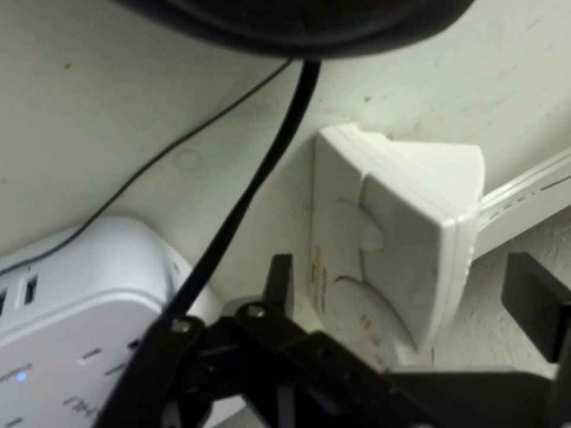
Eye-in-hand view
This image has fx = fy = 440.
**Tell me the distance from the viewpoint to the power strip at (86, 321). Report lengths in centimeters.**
14.0 cm.

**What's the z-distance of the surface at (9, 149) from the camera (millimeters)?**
142 mm.

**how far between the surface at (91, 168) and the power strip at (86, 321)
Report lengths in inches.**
2.0 in.

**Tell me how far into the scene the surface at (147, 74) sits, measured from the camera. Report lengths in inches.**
5.5 in.

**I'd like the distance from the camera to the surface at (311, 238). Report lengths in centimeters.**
20.2 cm.

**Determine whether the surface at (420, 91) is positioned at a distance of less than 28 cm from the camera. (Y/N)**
Y.

